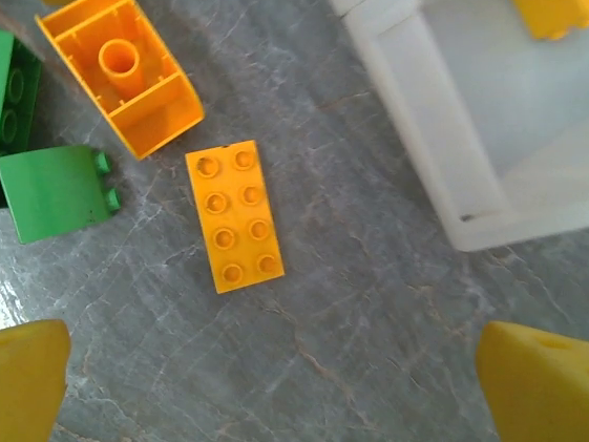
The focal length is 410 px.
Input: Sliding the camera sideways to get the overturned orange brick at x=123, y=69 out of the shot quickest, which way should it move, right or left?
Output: right
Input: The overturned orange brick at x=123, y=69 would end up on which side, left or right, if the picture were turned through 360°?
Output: left
